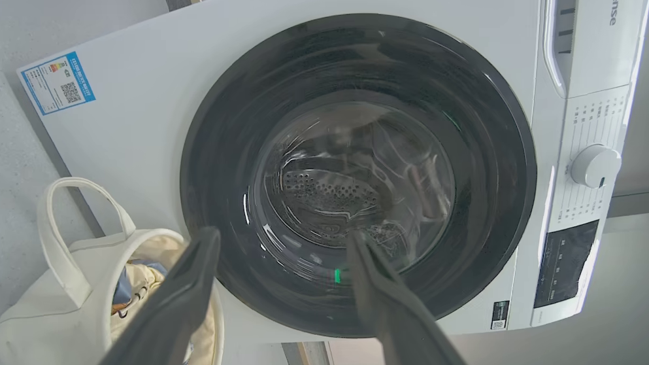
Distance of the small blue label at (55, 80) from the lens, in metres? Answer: Approx. 0.470 metres.
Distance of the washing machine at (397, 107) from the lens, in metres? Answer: Approx. 0.418 metres.
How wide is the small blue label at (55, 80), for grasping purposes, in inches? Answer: Approx. 2.7 inches.
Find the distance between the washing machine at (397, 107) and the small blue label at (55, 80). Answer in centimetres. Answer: Approx. 49.6 centimetres.
